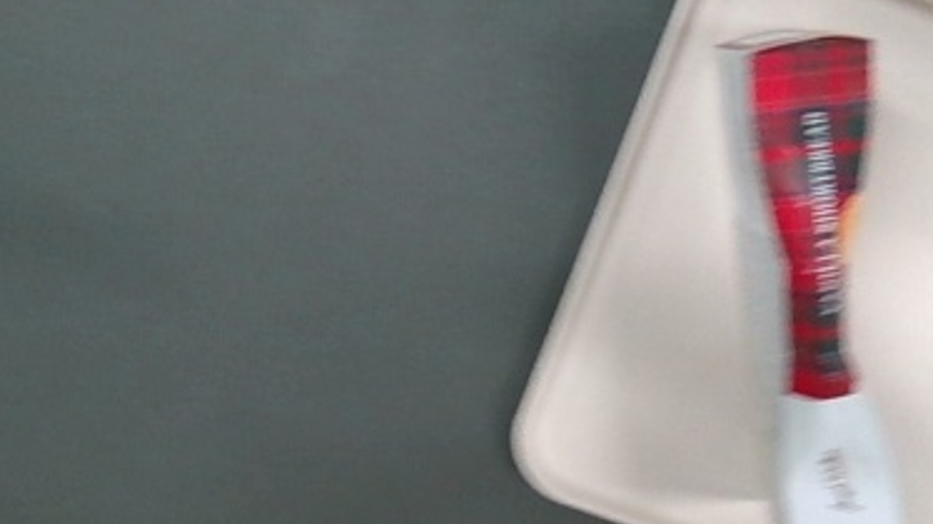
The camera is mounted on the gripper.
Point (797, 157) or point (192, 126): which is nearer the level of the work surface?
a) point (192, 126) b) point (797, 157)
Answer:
a) point (192, 126)
